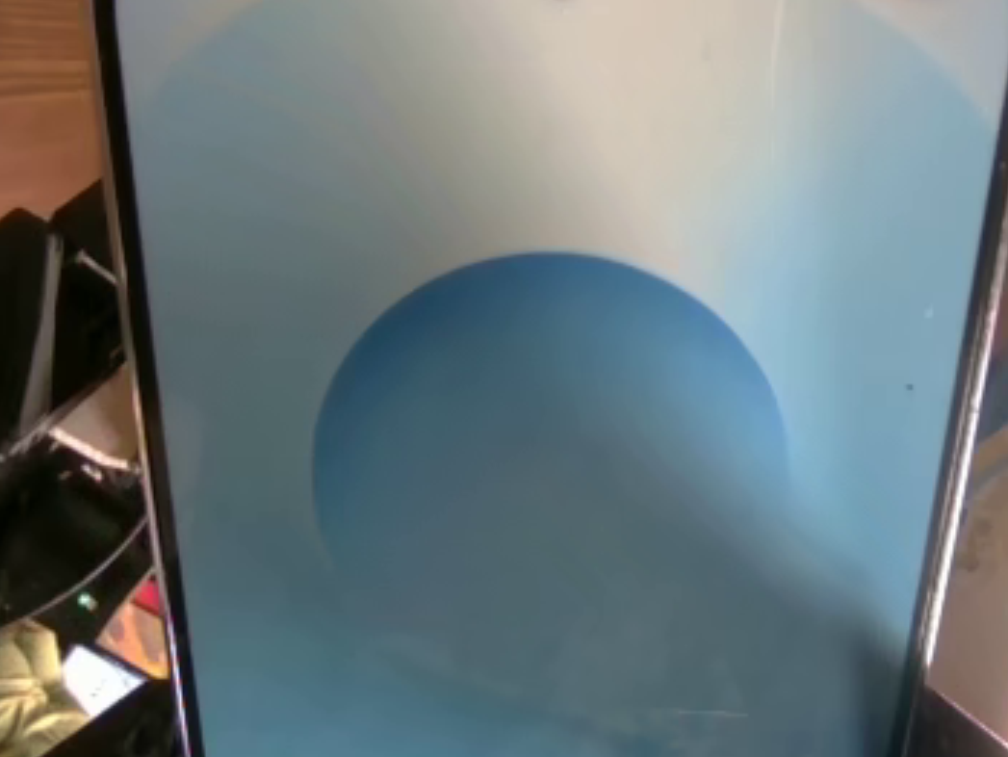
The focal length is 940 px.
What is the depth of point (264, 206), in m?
0.07
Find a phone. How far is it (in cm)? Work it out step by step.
Position in the image: (561, 148)
Opposite edges: (140, 403), (971, 403)
Span in pixels = 971 − 140 = 831 px
Physical span ≈ 7.1 cm
Depth = focal length × physical span ÷ span in pixels = 940 × 7.1 ÷ 831 = 8.0 cm
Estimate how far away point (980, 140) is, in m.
0.07
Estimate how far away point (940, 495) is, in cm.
8.2
